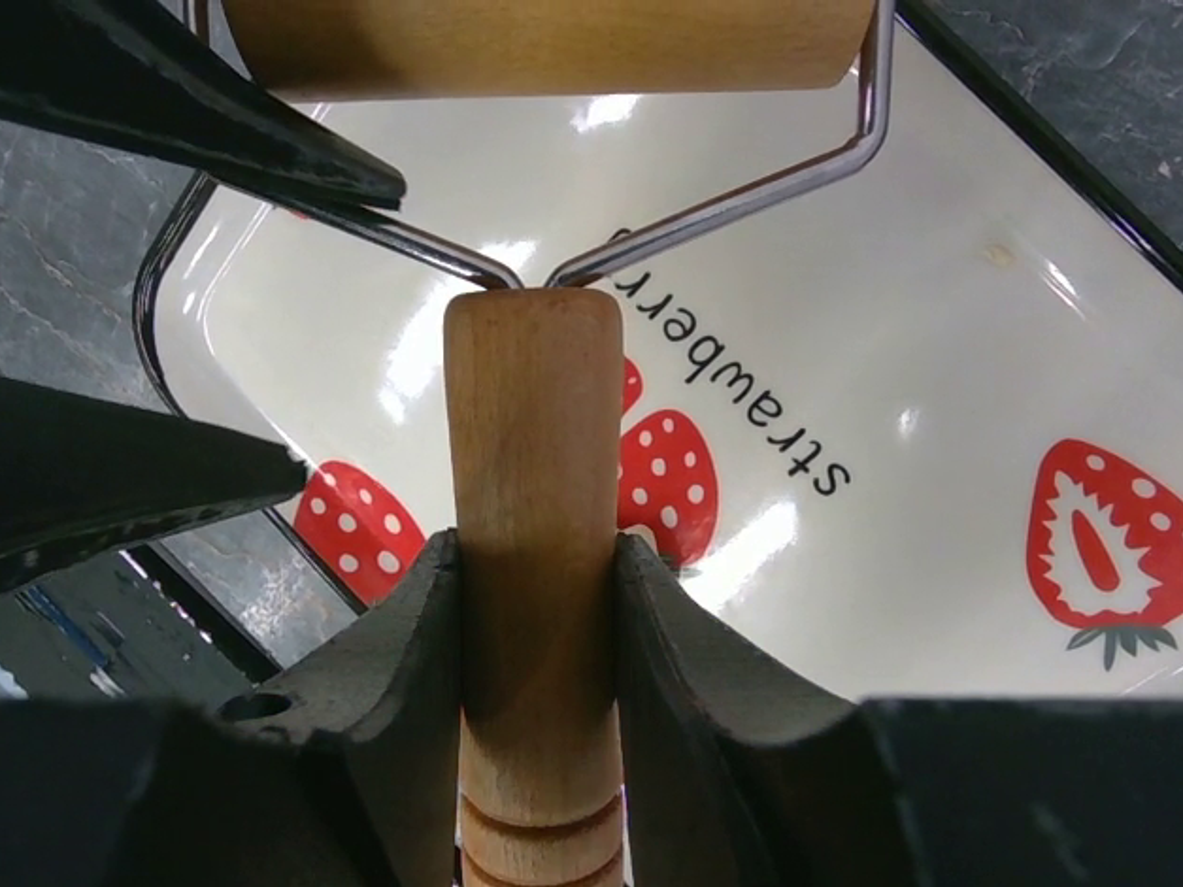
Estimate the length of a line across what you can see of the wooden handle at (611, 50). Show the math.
Real size ≈ 8.6 cm
Opposite edges: (240, 50), (857, 50)
Apparent size = 857 − 240 = 617 px
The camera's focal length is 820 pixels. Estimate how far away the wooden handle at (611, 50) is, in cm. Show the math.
Distance = focal length × real size ÷ apparent size = 820 × 8.6 ÷ 617 = 11.4 cm
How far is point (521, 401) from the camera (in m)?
0.118
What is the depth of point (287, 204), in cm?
12.2
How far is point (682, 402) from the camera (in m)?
0.265
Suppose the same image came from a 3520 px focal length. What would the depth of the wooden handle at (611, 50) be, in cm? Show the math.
Distance = focal length × real size ÷ apparent size = 3520 × 8.6 ÷ 617 = 49.1 cm
